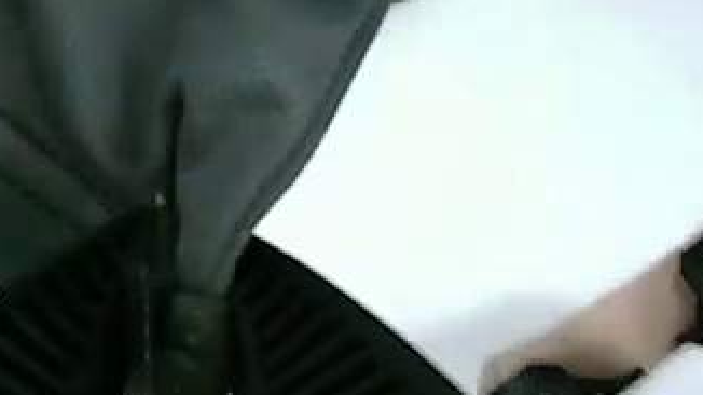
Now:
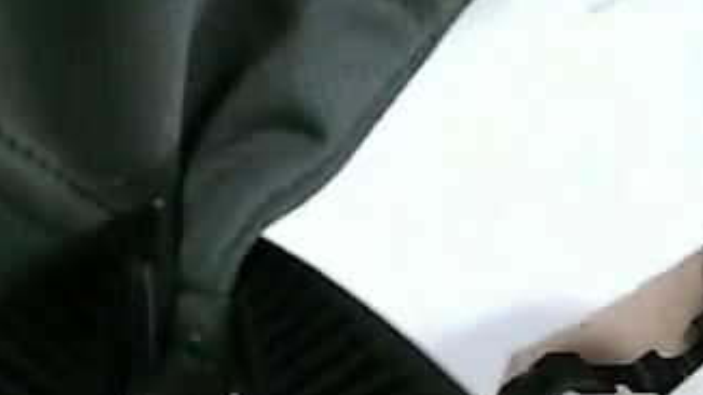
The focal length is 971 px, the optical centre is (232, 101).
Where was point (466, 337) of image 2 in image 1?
[438, 338]
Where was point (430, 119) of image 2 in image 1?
[373, 138]
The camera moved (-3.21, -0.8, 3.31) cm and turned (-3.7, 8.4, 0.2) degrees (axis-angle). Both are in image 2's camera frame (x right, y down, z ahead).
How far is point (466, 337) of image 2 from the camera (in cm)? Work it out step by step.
Match in image 1: (438, 338)
Lens distortion: small
Without the rotation = (438, 338) rotated by (3.7, -8.4, -0.2) degrees = (292, 268)
Parallax in x = 292 - 466 = -174 px
Pixels from centre = 292 - 232 = 60 px
Depth = (focal length * move right - pixels from centre * move ahead) / parallax = (971 * (-3.21) - 60 * 3.31) / (-174) = (-3116.91 - 198.6) / (-174) = -3315.51 / (-174) = 19.1 cm
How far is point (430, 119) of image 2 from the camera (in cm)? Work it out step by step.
Match in image 1: (373, 138)
Lens distortion: small
Without the rotation = (373, 138) rotated by (3.7, -8.4, -0.2) degrees = (230, 75)
Parallax in x = 230 - 430 = -200 px
Pixels from centre = 230 - 232 = -2 px
Depth = (focal length * move right - pixels from centre * move ahead) / parallax = (971 * (-3.21) - (-2) * 3.31) / (-200) = (-3116.91 - (-6.62)) / (-200) = -3110.29 / (-200) = 15.6 cm
